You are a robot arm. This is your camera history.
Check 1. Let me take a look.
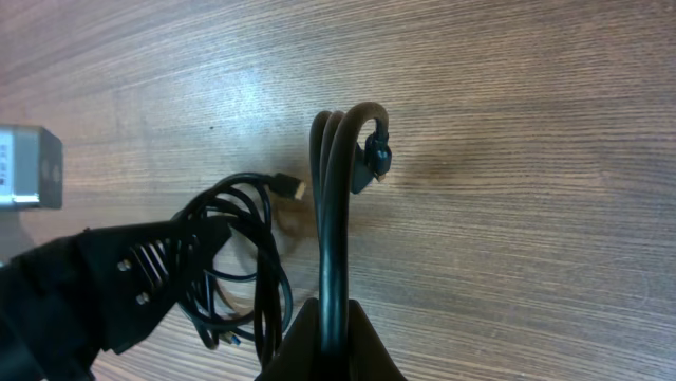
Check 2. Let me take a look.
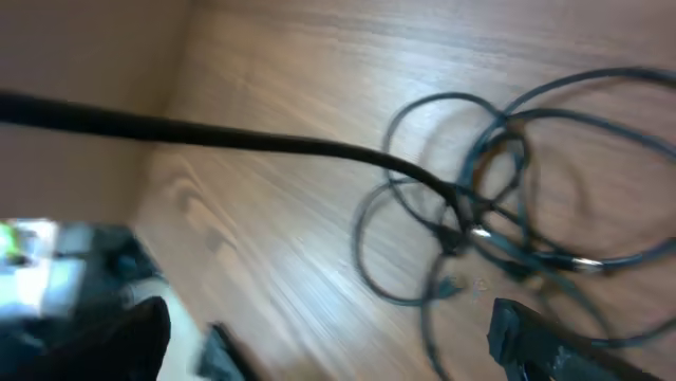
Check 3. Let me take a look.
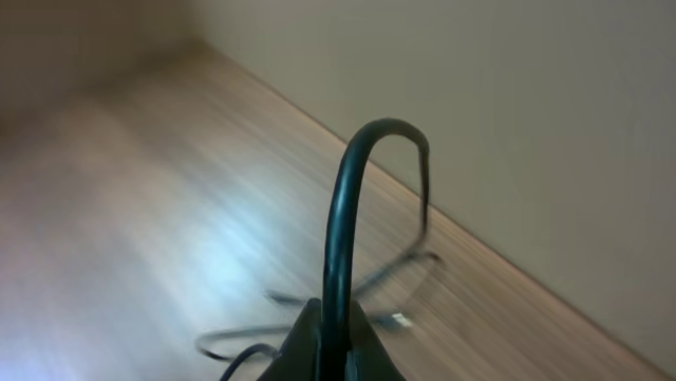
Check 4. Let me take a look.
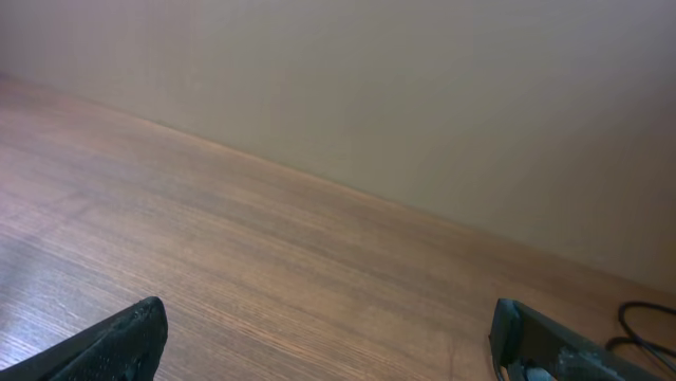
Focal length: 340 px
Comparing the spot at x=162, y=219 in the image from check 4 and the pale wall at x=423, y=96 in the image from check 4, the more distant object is the pale wall at x=423, y=96 in the image from check 4.
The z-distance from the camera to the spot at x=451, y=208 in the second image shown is 0.331 meters.
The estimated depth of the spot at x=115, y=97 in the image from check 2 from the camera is 0.657 meters.
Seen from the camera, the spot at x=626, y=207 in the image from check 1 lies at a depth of 0.191 meters.
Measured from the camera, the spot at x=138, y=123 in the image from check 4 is 0.682 meters away.
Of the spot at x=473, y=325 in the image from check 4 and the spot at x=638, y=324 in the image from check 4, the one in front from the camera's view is the spot at x=473, y=325 in the image from check 4.
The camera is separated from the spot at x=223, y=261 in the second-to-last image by 0.512 meters.
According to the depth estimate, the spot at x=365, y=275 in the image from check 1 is 0.259 meters from the camera.
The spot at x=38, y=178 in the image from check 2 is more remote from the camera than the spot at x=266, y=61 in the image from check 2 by 0.121 meters.
